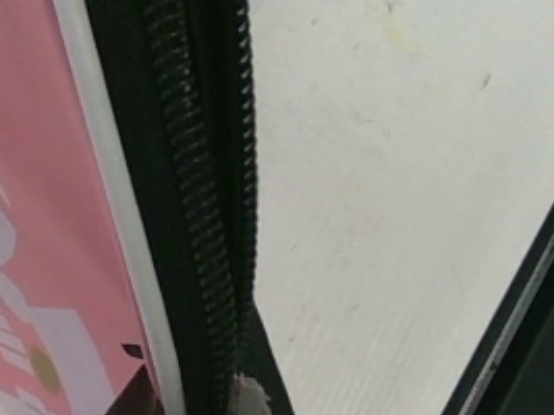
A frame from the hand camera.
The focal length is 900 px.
Quick sanity check: the zipper located at (177,90) more than 0.038 metres out from the camera? Reply YES or NO.
Answer:
YES.
Quick sanity check: the spot at (503,162) more than 0.22 metres out from the camera? Reply YES or NO.
Answer:
YES.
Quick sanity check: the spot at (310,81) more than 0.5 metres out from the camera? Reply YES or NO.
Answer:
NO.
Quick sanity check: the spot at (175,187) more than 0.2 metres out from the camera? Reply YES or NO.
Answer:
NO.
Quick sanity check: the spot at (442,370) more than 0.2 metres out from the camera? Reply YES or NO.
Answer:
YES.
